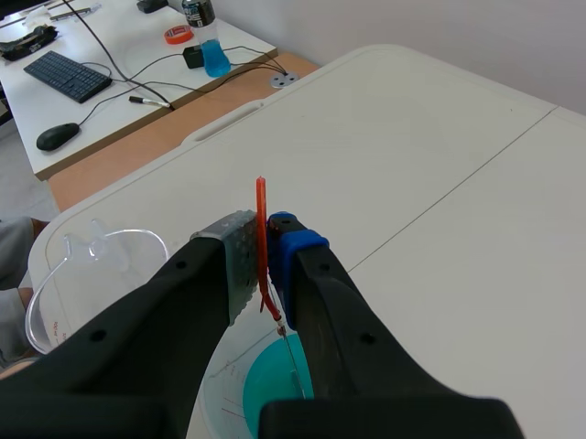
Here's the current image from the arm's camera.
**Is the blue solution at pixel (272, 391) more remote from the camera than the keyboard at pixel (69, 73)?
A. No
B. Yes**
A

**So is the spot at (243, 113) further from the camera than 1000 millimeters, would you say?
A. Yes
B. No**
B

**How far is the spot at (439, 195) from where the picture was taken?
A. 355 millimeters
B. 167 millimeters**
A

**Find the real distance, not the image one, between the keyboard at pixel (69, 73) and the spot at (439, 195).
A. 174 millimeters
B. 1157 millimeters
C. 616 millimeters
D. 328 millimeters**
B

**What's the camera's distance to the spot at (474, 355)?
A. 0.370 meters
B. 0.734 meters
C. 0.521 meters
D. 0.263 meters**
D

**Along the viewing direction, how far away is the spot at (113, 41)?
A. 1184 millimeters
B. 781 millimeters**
A

